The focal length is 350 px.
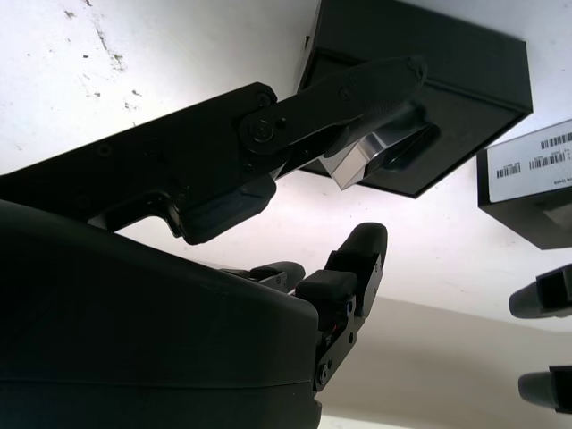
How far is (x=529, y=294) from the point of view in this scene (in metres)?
0.23

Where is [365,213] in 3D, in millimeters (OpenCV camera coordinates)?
(72, -2, 350)

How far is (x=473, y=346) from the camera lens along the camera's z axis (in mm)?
1115

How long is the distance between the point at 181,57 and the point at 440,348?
1.17 m

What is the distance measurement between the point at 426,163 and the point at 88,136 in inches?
10.53

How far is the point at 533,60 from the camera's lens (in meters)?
0.15

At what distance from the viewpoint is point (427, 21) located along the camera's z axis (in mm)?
137

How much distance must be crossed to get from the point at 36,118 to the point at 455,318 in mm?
1180

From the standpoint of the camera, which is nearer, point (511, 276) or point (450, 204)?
point (450, 204)

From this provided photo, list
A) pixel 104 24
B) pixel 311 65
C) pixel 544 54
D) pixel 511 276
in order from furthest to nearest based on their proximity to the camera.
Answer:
pixel 511 276, pixel 104 24, pixel 544 54, pixel 311 65

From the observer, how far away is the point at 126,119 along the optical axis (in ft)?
0.84

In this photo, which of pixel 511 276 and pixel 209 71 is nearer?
pixel 209 71

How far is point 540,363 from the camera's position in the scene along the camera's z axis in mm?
1115

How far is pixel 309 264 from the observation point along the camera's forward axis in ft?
1.98

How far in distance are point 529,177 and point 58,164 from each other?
0.21 m

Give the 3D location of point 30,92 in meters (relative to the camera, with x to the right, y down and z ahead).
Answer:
(-0.184, -0.086, 0.244)

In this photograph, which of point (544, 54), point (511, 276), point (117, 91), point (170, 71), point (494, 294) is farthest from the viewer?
point (494, 294)

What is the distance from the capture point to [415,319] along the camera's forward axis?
3.658 ft

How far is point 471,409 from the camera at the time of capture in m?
1.06

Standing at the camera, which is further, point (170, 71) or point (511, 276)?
point (511, 276)

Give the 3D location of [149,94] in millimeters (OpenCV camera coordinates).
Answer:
(-92, -77, 223)

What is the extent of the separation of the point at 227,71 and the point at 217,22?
0.03 m

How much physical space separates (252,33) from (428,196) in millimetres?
195
